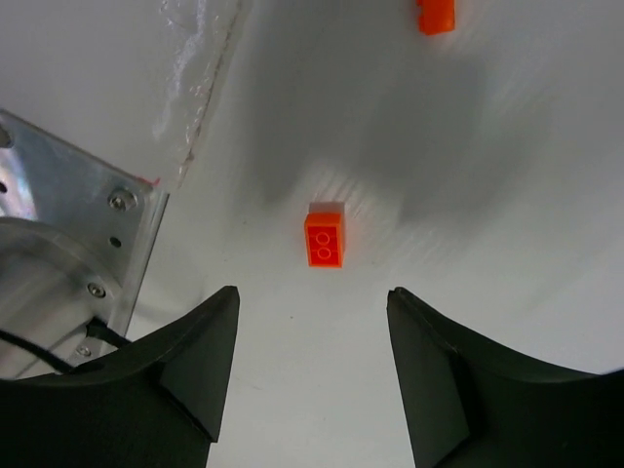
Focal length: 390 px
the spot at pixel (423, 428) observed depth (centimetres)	9.9
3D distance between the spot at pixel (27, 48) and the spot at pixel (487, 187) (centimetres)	19.0
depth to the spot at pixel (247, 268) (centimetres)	20.0
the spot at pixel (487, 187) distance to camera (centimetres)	15.6
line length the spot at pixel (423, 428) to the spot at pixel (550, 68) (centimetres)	12.3
